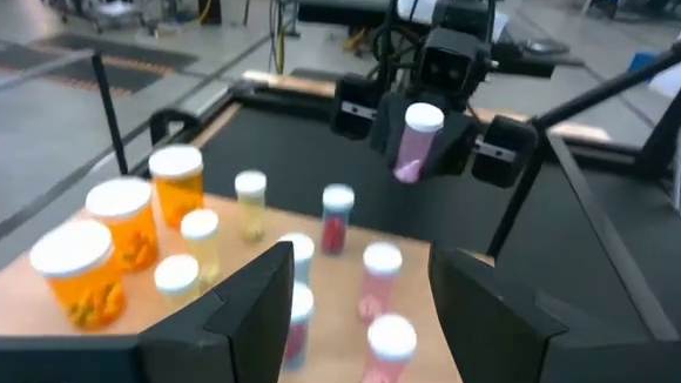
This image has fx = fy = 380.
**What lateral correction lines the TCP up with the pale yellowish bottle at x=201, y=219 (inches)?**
left: 4.2 in

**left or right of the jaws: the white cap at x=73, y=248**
left

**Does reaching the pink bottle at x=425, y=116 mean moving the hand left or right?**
right

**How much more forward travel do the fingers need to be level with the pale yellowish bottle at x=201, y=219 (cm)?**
about 16.4 cm

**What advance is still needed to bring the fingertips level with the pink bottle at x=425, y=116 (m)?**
about 0.175 m

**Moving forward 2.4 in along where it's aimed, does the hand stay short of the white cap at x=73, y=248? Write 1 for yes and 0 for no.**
1

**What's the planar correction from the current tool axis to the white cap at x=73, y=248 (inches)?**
left: 7.0 in, down: 2.5 in

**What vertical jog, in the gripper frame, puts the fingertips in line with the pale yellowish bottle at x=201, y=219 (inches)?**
down: 2.4 in

